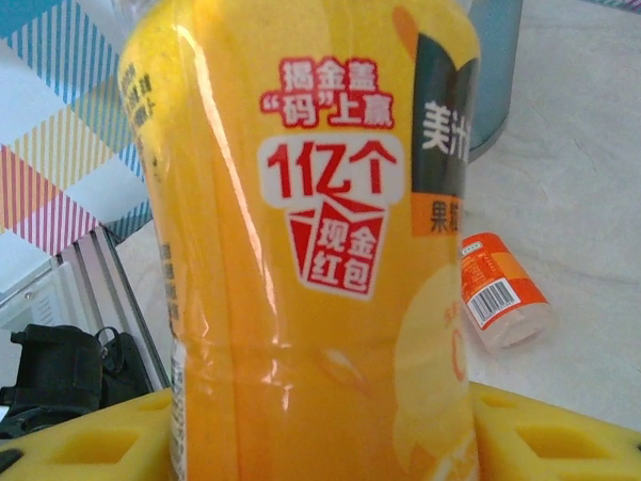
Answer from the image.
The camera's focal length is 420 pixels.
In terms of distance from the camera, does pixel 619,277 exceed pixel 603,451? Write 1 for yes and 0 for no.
1

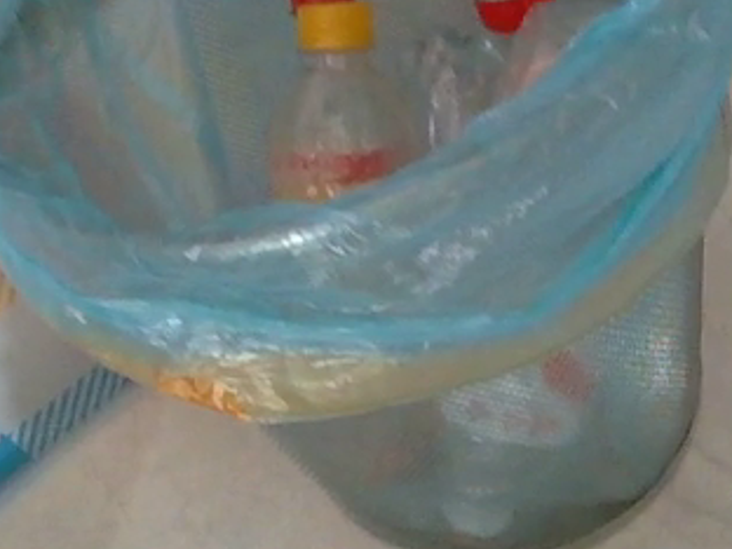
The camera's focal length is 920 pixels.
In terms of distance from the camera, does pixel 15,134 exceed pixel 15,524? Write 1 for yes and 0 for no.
0

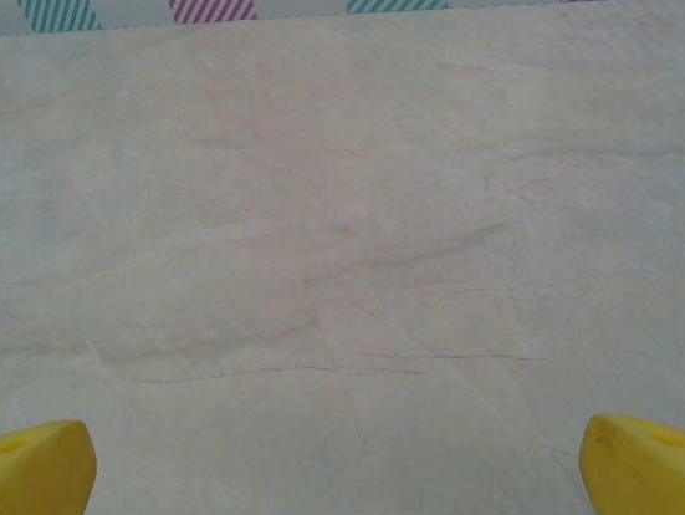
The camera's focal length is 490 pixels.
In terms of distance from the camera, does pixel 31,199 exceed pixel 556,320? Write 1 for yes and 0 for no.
1

